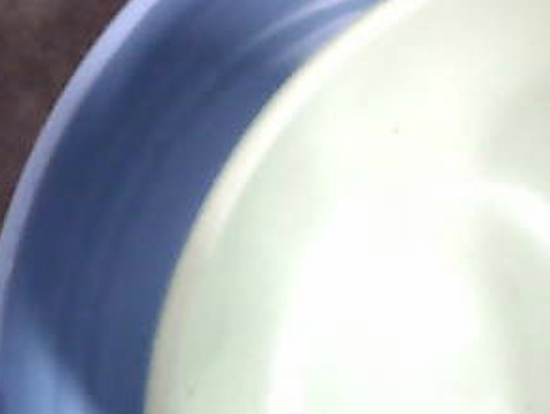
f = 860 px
Prompt: please estimate depth for the surface at <184, 52>
Answer in cm. Just the number.
Response: 14.9

Prompt: Which is at less depth: the surface at <200, 361> or the surface at <410, 160>?
Response: surface at <200, 361>

Prompt: what depth is the surface at <33, 276> at
Answer in cm. Just the number.
Response: 13.4

Prompt: Now find how far the surface at <389, 380> is from the surface at <410, 160>. Answer in cm. Just the number.
Response: 4.2

Prompt: What's the camera's distance to the surface at <389, 380>, in cm? Just the number.
Response: 16.7

Prompt: Which is the far one, the surface at <148, 38> or the surface at <490, 173>?
Response: surface at <490, 173>

Prompt: Checking: how far is the surface at <490, 173> from the surface at <200, 361>, in cm? Just the number.
Response: 7.0

